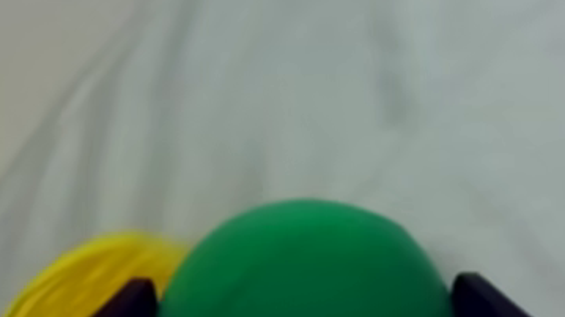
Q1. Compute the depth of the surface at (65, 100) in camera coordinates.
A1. 47.1 cm

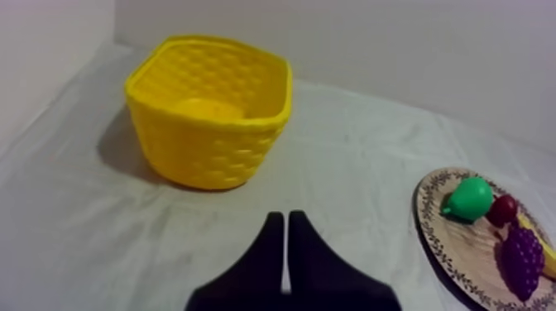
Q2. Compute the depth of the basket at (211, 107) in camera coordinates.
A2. 52.6 cm

